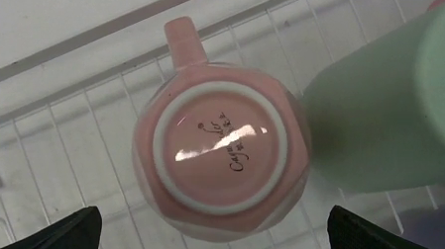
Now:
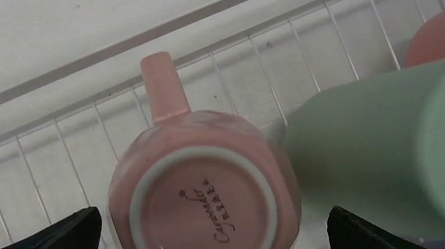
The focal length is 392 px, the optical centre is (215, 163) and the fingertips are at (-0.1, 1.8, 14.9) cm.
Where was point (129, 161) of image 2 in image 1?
[153, 101]
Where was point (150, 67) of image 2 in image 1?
[173, 30]
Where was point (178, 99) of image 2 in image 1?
[198, 53]
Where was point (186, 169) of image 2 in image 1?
[205, 104]
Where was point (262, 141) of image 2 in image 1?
[274, 81]
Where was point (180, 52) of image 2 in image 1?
[201, 25]
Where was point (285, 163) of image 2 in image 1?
[300, 115]
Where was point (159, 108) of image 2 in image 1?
[181, 59]
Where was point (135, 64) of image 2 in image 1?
[158, 34]
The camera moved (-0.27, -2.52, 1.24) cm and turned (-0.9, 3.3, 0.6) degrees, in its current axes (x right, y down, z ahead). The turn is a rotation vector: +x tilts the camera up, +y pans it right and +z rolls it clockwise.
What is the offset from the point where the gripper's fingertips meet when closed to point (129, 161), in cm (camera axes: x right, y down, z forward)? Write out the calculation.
In image 1: (153, 101)
Lens distortion: small
With the camera's turn undone = (153, 101) rotated by (0.9, -3.3, -0.6) degrees = (129, 95)
Parallax in y = 95 - 161 = -66 px
Pixels from centre = 95 - 163 = -68 px
Depth = (focal length · move down - pixels from centre · move ahead) / parallax = (392 · (-2.52) - (-68) · 1.24) / (-66) = (-987.84 - (-84.32)) / (-66) = -903.52 / (-66) = 13.7 cm
Right of the camera = (x - centre x) · depth / focal length = (129 - 215) · 13.7 / 392 = -3.0 cm
Down from the camera = (y - centre y) · depth / focal length = (161 - 163) · 13.7 / 392 = -0.1 cm
From the fingertips = (right, down, depth) - fingertips = (-3.0, -0.1, 13.7) - (-0.1, 1.8, 14.9) = (-2.9, -1.9, -1.2) cm
Would the fingertips close on that exact spot? no
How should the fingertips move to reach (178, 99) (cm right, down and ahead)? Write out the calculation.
In image 1: (198, 53)
Lens distortion: small
With the camera's turn undone = (198, 53) rotated by (0.9, -3.3, -0.6) degrees = (174, 46)
Parallax in y = 46 - 99 = -53 px
Pixels from centre = 46 - 163 = -117 px
Depth = (focal length · move down - pixels from centre · move ahead) / parallax = (392 · (-2.52) - (-117) · 1.24) / (-53) = (-987.84 - (-145.08)) / (-53) = -842.76 / (-53) = 15.9 cm
Right of the camera = (x - centre x) · depth / focal length = (178 - 215) · 15.9 / 392 = -1.5 cm
Down from the camera = (y - centre y) · depth / focal length = (99 - 163) · 15.9 / 392 = -2.6 cm
From the fingertips = (right, down, depth) - fingertips = (-1.5, -2.6, 15.9) - (-0.1, 1.8, 14.9) = (-1.4, -4.4, 1.0) cm
Would the fingertips close on that exact spot? no
